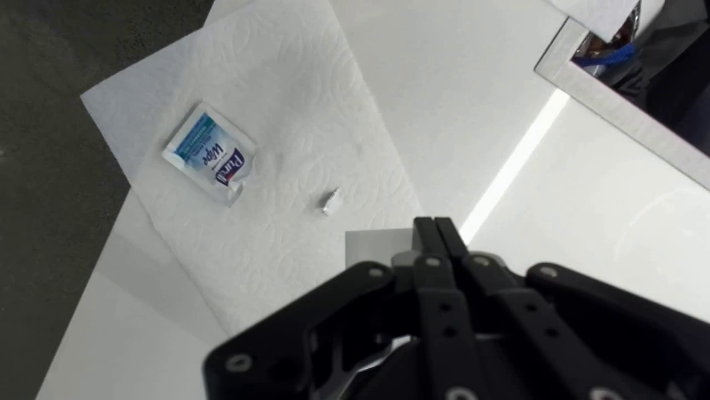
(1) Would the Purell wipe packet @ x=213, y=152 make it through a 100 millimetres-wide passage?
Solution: Yes.
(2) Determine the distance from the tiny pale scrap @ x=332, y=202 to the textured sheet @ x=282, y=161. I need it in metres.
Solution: 0.05 metres.
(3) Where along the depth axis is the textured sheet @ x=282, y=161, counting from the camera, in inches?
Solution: 11 inches.
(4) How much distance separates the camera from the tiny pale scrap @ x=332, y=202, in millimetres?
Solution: 296 millimetres.
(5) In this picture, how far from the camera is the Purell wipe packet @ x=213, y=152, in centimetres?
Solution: 28 centimetres.
